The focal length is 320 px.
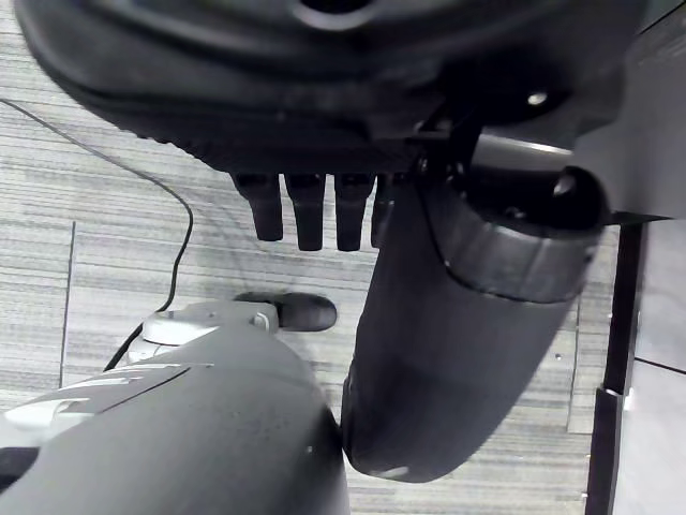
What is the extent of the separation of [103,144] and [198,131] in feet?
2.372

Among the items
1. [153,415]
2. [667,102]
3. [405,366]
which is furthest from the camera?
[667,102]

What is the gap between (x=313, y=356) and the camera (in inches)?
24.58

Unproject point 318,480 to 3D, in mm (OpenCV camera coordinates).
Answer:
(-14, 72, 112)

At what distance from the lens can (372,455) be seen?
9.7 cm

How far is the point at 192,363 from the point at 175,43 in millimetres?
167

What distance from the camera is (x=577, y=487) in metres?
0.688

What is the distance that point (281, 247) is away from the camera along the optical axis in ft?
2.020

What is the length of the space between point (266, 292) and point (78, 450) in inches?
21.21

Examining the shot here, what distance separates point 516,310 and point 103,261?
2.430ft

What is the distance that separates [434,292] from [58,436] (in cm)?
11.4

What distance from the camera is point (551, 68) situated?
0.045m

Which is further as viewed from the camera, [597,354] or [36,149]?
[597,354]

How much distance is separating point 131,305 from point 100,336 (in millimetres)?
81

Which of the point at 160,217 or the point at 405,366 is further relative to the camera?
the point at 160,217

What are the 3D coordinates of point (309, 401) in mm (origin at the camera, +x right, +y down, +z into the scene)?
(-23, 61, 150)

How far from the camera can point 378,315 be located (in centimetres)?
7.8

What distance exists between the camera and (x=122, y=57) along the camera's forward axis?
4.3 centimetres

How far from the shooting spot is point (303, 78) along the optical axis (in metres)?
0.047

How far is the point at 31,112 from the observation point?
58.2 cm

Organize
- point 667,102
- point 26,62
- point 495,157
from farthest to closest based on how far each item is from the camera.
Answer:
point 26,62 > point 667,102 > point 495,157

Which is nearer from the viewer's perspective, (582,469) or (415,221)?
(415,221)

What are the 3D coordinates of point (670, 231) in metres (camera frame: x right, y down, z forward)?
(0.577, -0.072, 0.594)
